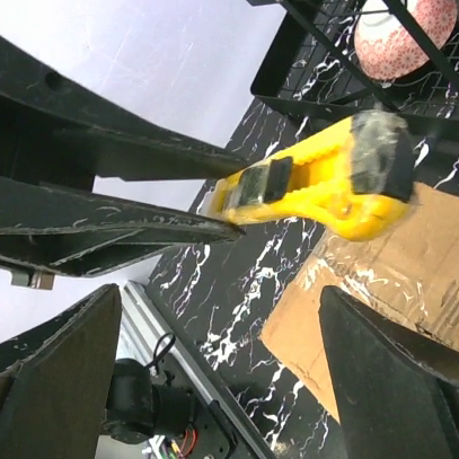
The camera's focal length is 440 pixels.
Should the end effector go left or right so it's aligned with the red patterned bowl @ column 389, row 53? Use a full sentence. The red patterned bowl @ column 389, row 53 is positioned to the gripper's right.
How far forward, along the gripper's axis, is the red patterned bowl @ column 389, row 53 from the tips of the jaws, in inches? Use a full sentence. The axial distance from the jaws to the red patterned bowl @ column 389, row 53 is 15.0 inches.
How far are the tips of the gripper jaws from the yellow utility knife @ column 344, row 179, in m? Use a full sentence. The straight-line distance between the gripper tips and the yellow utility knife @ column 344, row 179 is 0.064 metres.
